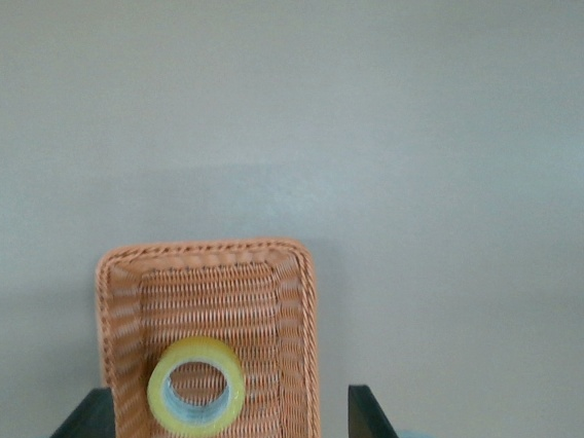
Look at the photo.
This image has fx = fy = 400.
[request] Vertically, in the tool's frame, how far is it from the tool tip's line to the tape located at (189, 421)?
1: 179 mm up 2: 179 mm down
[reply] 2
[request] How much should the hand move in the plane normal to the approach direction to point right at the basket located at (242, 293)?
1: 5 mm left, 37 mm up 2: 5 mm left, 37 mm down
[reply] 2
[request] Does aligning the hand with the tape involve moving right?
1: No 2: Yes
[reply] 1
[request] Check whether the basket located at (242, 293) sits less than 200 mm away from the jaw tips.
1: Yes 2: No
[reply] 2
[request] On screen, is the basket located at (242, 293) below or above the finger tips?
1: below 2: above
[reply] 2
